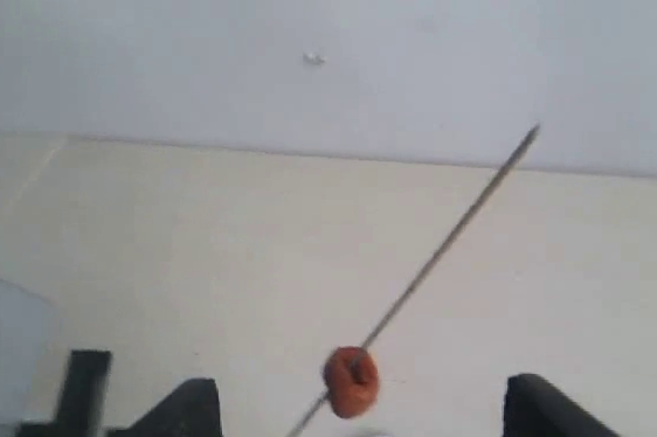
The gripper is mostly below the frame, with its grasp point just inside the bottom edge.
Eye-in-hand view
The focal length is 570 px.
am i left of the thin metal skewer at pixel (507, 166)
Yes.

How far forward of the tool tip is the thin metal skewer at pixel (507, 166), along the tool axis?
0.367 metres.

